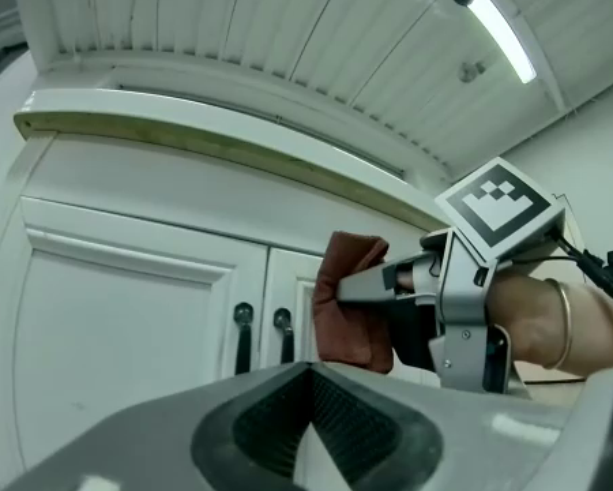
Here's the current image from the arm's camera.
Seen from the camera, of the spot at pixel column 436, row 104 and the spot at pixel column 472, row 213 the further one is the spot at pixel column 436, row 104.
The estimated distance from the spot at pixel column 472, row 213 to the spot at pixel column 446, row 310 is 0.066 meters.
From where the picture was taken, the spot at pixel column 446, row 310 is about 0.111 meters away.
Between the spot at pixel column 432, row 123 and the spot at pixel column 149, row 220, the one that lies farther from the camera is the spot at pixel column 432, row 123.
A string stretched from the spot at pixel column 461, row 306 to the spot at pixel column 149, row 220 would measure 0.260 meters.
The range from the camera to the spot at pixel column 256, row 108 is 1.905 meters.
